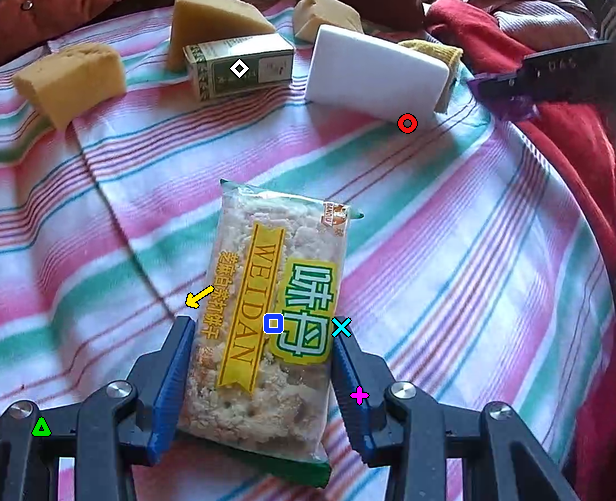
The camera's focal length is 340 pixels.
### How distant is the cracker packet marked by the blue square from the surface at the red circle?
19.8 centimeters

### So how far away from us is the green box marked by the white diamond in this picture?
19.5 centimeters

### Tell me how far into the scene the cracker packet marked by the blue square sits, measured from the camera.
10.5 centimeters

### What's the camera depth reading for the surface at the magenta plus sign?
8.0 centimeters

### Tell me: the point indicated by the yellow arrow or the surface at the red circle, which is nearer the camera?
The point indicated by the yellow arrow

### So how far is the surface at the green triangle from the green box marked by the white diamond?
21.5 centimeters

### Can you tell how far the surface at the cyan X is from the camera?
10.9 centimeters

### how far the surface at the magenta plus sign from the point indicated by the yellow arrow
8.0 centimeters

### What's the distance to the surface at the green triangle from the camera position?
5.5 centimeters

